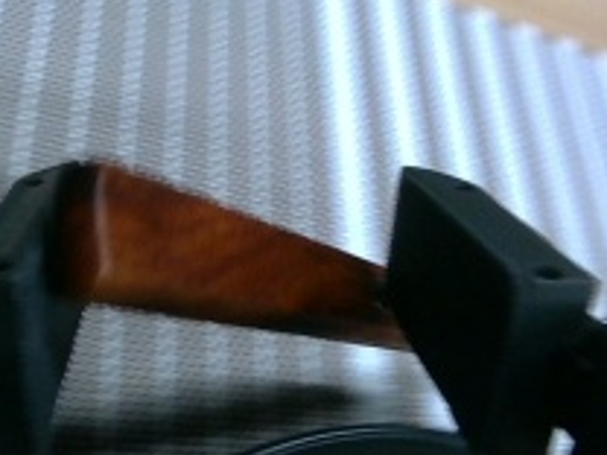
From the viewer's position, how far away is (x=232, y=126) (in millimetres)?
175

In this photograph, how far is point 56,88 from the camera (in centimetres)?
15.0

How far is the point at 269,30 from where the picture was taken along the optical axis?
0.196 m

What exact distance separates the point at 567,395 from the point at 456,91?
164mm

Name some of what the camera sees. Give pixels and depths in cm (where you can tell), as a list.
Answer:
- grey-and-white striped mat (1, 65): 14.4 cm
- glossy reddish-brown wooden handle (220, 269)

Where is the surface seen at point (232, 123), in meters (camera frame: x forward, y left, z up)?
(0.176, 0.020, 0.029)

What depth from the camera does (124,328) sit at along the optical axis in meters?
0.140

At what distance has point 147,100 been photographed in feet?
0.536

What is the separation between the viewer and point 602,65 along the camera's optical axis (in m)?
0.292

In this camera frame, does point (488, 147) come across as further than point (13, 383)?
Yes

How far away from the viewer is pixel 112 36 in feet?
0.540

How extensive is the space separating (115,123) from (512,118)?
0.494 ft

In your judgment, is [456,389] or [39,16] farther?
[39,16]

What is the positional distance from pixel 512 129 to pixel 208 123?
121 mm

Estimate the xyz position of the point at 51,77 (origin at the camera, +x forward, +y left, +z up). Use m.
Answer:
(0.150, 0.064, 0.038)

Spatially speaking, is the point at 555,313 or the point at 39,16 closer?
the point at 555,313

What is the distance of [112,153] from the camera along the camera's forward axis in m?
0.153

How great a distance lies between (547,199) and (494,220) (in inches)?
6.05
